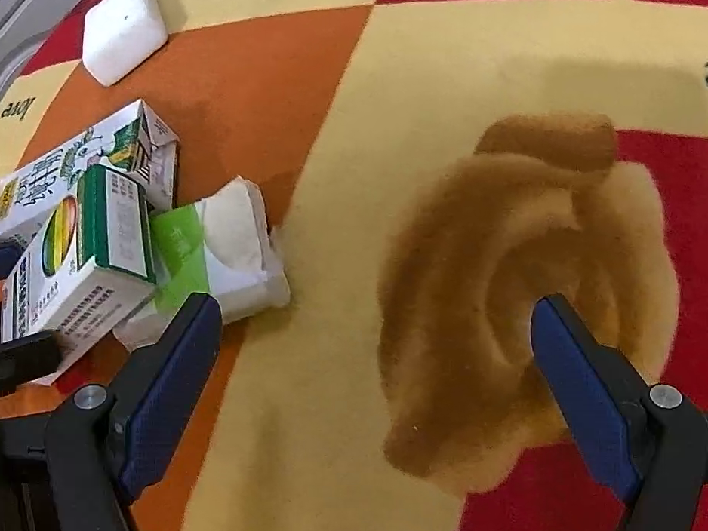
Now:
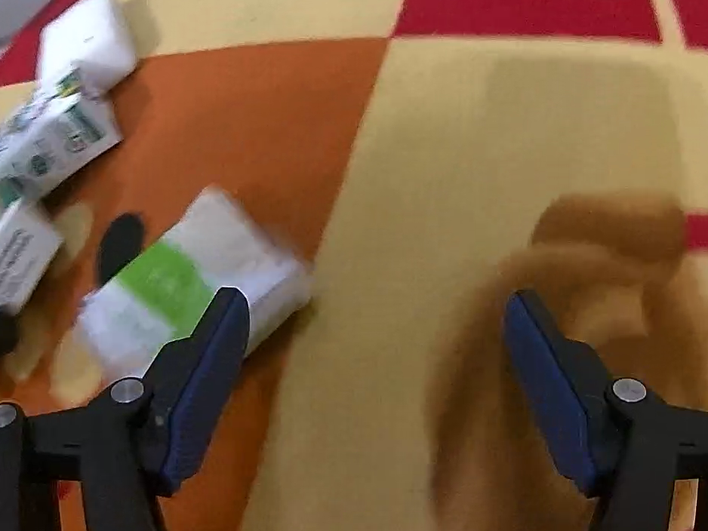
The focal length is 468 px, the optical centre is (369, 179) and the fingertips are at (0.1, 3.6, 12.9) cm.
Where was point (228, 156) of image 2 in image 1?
[235, 107]
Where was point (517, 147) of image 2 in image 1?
[470, 84]
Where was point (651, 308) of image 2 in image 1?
[580, 207]
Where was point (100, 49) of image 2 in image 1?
[136, 27]
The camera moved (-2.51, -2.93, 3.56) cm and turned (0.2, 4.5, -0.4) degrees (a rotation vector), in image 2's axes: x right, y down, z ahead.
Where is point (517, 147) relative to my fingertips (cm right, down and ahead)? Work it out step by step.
Same point in image 1: (470, 84)
Lens distortion: small
Without the rotation = (470, 84) rotated by (-0.2, -4.5, 0.4) degrees = (433, 88)
Parallax in x = 433 − 517 = -84 px
Pixels from centre = 433 − 369 = 64 px
Depth = (focal length × move right − pixels from centre × move ahead) ÷ parallax = (468 × (-2.51) − 64 × 3.56) ÷ (-84) = (-1174.68 − 227.84) ÷ (-84) = -1402.52 ÷ (-84) = 16.7 cm
Right of the camera ≈ 5.5 cm
Down from the camera ≈ -1.2 cm
From the fingertips = (right, down, depth) − fingertips = (5.5, -1.2, 16.7) − (0.1, 3.6, 12.9) = (5.4, -4.8, 3.8) cm
If I closed now, would that point be between the fingertips? no
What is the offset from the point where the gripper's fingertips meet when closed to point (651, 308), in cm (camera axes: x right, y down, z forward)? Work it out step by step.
Same point in image 1: (580, 207)
Lens distortion: too large to triangulate
Depth by eye ≈ 12.2 cm
Right of the camera ≈ 8.7 cm
Down from the camera ≈ 4.0 cm
From the fingertips = (right, down, depth) − fingertips = (8.7, 4.0, 12.2) − (0.1, 3.6, 12.9) = (8.6, 0.4, -0.7) cm
If I closed now, would that point be between the fingertips? no
